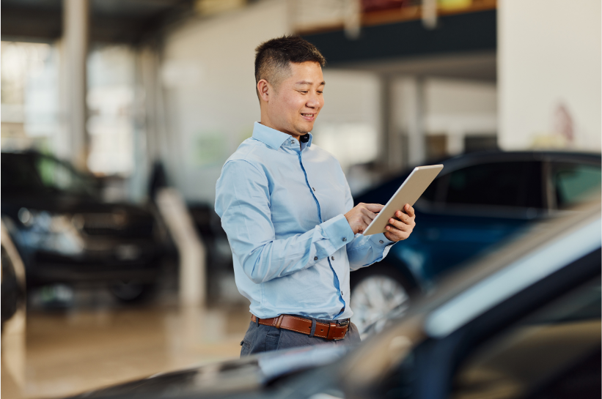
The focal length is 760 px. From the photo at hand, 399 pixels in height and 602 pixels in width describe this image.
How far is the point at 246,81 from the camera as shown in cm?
2003

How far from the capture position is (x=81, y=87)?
1462 centimetres

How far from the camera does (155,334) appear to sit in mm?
6937

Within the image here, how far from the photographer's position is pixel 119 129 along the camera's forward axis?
21731mm

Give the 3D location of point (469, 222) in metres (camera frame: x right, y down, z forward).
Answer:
(1.23, 0.17, 5.49)

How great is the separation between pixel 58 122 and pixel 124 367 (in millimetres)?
15467

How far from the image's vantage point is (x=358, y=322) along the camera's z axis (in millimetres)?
5630

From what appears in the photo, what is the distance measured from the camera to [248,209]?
6.78 feet

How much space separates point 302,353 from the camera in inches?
73.9

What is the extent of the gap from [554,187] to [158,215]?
5.05m

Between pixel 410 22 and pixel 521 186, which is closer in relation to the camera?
pixel 521 186

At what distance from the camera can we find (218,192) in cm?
215

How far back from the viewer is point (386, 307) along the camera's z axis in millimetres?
5778

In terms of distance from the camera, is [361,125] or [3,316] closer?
[3,316]

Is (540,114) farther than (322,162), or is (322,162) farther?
(540,114)

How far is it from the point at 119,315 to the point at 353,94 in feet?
35.0

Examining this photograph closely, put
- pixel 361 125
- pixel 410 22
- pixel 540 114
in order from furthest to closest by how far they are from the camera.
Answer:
pixel 361 125 > pixel 410 22 > pixel 540 114

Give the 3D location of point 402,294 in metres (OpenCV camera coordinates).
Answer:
(0.77, 0.72, 5.73)

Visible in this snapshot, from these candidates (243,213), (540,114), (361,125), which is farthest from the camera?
(361,125)

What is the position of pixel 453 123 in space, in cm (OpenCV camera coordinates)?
(323, -161, 1598)

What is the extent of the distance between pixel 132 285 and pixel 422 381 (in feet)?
25.9

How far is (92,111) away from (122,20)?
8.87 ft

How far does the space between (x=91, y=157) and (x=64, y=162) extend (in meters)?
12.3
